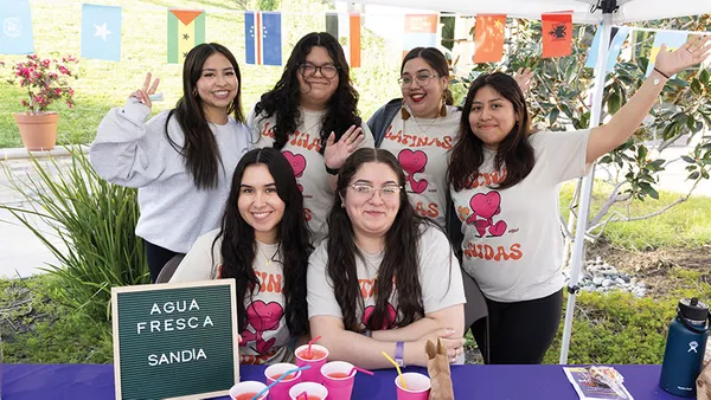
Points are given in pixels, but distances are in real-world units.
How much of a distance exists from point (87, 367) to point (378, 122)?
1.61 metres

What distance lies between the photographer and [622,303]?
4.20 metres

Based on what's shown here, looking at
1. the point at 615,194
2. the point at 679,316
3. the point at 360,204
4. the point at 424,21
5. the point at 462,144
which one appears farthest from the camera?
the point at 615,194

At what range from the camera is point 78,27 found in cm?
1140

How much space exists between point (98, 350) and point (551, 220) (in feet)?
9.03

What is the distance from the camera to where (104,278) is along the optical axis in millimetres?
3461

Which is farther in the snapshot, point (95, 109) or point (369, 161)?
point (95, 109)

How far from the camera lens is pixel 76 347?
340 cm

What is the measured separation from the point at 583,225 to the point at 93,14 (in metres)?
2.58

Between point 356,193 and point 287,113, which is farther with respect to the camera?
point 287,113

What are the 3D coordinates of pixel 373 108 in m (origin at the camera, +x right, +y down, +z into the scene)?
(0.31, -1.57, 9.18)

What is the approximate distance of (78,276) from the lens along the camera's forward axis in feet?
11.6

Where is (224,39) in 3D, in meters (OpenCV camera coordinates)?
(-2.67, -3.27, 10.95)

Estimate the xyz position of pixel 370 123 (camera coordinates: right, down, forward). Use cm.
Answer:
(7, -38, 266)

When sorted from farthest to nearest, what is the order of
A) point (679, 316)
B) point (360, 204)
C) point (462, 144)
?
point (462, 144) > point (360, 204) > point (679, 316)

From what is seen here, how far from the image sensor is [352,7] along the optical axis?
306cm

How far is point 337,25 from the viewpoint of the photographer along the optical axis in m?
2.89

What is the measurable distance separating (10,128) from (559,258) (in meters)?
10.2

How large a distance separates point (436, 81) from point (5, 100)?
35.9 feet

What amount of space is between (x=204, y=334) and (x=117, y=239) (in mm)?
2229

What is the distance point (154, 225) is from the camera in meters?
2.22

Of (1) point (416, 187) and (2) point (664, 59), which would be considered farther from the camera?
(1) point (416, 187)

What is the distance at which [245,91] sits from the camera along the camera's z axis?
10.7m
